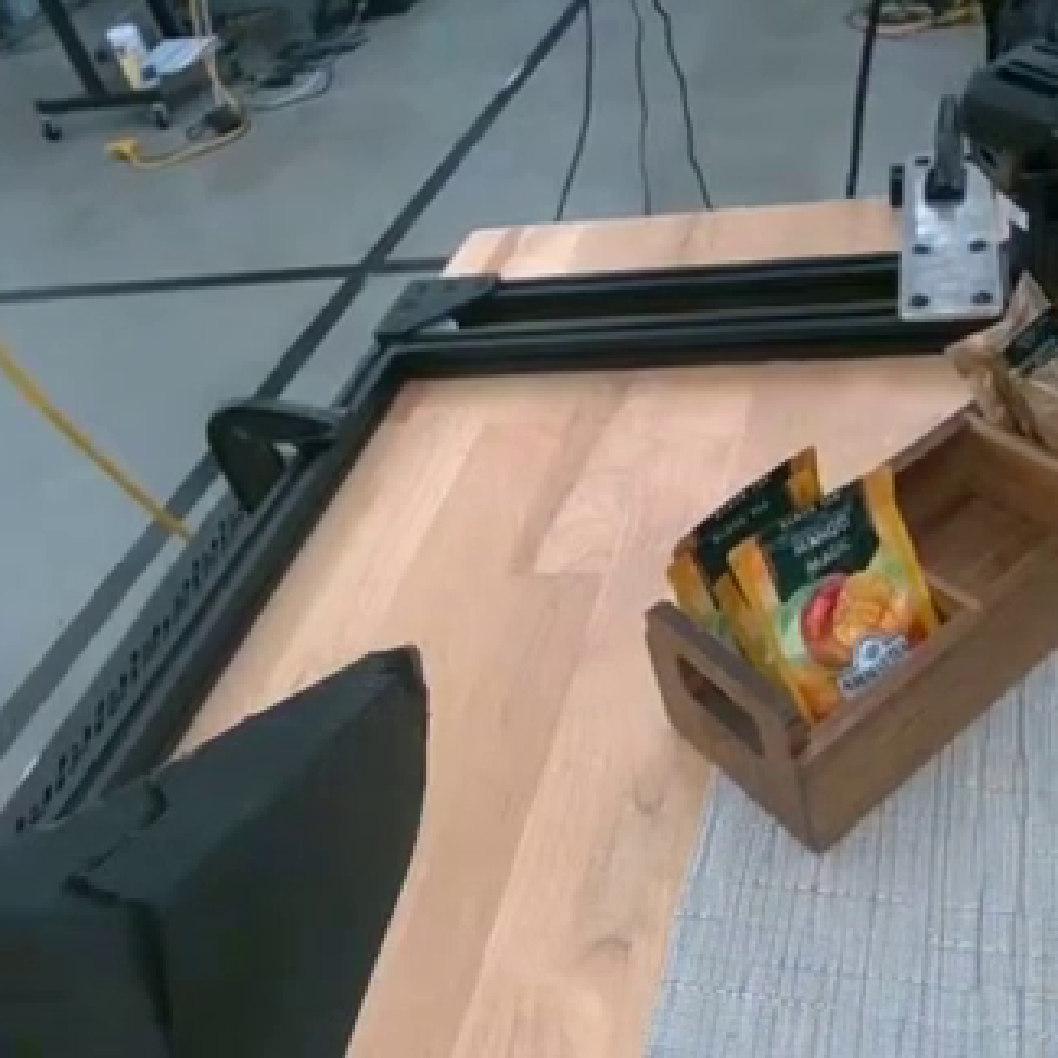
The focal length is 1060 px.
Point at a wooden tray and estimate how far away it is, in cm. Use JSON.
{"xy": [974, 502], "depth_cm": 42.7}
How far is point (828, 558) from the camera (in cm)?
34.3
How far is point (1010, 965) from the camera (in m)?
0.297
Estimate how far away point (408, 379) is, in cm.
59.9
